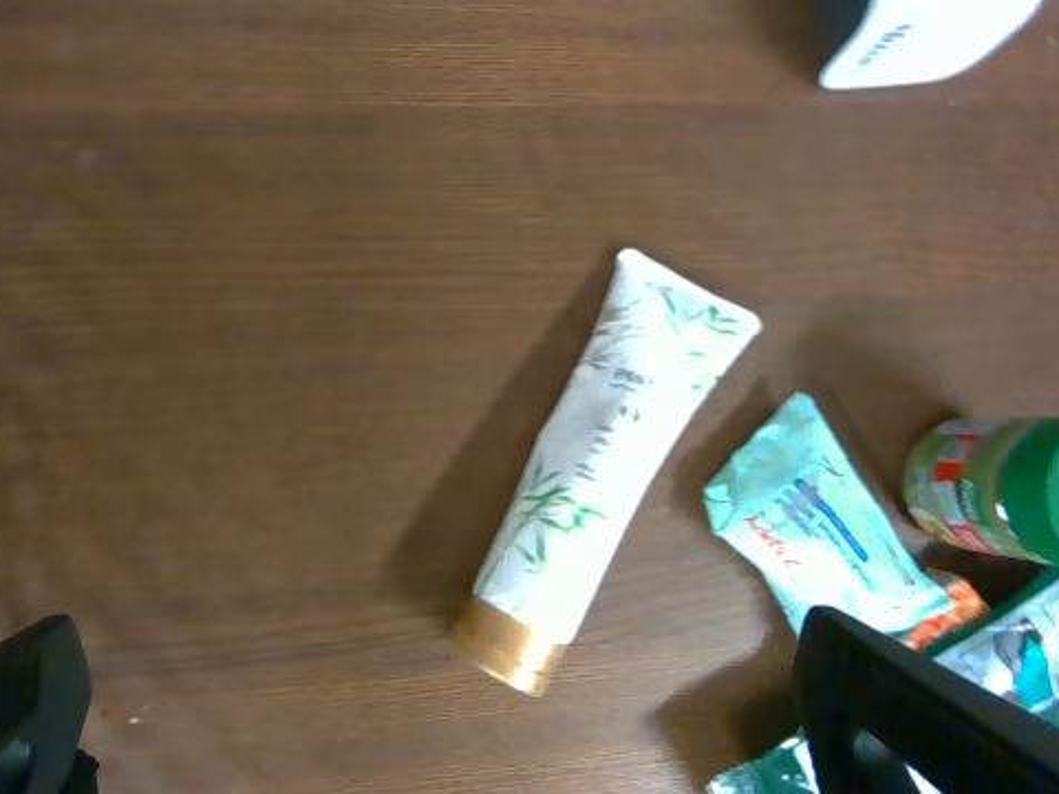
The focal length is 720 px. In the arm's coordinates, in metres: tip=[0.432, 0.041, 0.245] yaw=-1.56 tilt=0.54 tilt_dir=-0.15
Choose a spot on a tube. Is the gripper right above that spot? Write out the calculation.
Tube: pixel (671, 334)
Where the gripper would land: (395, 507)
Error right in the picture ≈ 0.132 m
Error up in the picture ≈ 0.085 m
Picture right, in the arm's axes = (cos(yaw), sin(yaw)) = (cos(-1.56), sin(-1.56)) = (0.011, -1.000)
Picture up, in the arm's axes = (-sin(yaw), cos(yaw)) = (1.000, 0.011)
Move = error right × picture right + error up × picture up = 0.132 × (0.011, -1.000) + 0.085 × (1.000, 0.011) = (0.086, -0.131) m
New position = tip + move = (0.432, 0.041) + (0.086, -0.131) = (0.518, -0.090) m
Length of the move = √(0.086² + (-0.131)²) = 0.157 m
Lined up (within 0.02 m)? 0.157 ≥ 0.02, so no
